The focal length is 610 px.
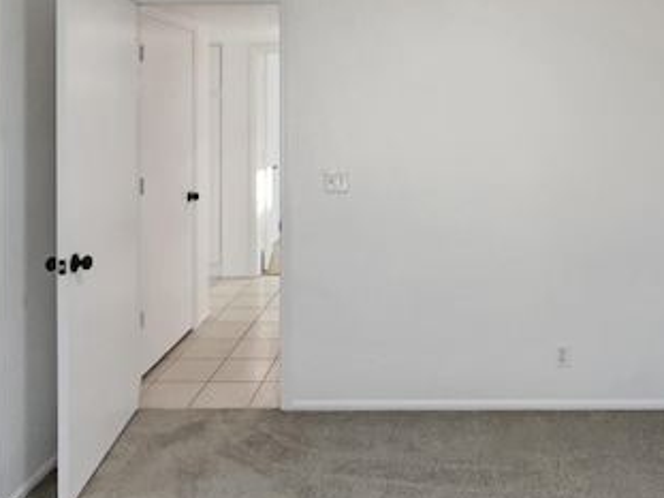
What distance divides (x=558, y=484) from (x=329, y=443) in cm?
102

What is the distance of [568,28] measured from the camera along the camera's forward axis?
9.12ft

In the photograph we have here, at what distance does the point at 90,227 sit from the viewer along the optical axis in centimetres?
265

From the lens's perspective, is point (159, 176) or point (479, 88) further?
point (159, 176)

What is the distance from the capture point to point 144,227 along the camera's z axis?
12.2ft

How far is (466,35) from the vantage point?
2861mm

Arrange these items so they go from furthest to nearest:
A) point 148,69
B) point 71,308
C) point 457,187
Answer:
point 148,69, point 457,187, point 71,308

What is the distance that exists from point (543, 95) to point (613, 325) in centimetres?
123

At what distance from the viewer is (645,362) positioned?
9.96ft

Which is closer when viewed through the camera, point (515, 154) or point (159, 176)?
point (515, 154)

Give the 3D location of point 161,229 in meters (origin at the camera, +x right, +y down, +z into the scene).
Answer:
(-1.01, -0.15, 3.94)

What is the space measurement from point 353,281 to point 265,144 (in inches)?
153

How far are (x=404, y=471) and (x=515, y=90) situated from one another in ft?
5.93

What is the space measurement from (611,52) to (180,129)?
8.97 ft

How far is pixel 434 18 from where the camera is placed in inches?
113

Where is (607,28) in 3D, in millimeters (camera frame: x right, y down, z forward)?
(1378, -1094, 2752)

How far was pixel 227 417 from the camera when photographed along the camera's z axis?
3.30 meters

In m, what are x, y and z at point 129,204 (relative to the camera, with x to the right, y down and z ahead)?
(-0.93, -0.24, 3.04)

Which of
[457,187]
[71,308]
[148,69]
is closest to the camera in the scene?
[71,308]

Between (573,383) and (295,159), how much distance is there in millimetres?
1817

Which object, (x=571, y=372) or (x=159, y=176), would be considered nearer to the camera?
(x=571, y=372)

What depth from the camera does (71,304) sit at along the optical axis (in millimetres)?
2544

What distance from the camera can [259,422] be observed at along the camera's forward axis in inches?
127
